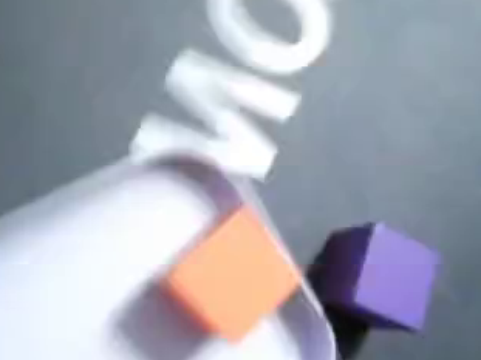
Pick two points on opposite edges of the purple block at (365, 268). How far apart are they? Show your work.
Physical size ≈ 3.5 cm
Endpoints: (321, 250), (429, 296)
Size in pixels = √((429 − 321)² + (296 − 250)²) = 117 px
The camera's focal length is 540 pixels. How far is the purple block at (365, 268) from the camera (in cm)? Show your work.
Depth = focal length × physical size ÷ size in pixels = 540 × 3.5 ÷ 117 = 16.2 cm
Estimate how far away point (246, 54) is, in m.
0.160
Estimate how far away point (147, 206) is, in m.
0.142
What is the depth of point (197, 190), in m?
0.149
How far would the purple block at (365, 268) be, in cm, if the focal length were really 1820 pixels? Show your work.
Depth = focal length × physical size ÷ size in pixels = 1820 × 3.5 ÷ 117 = 54.4 cm
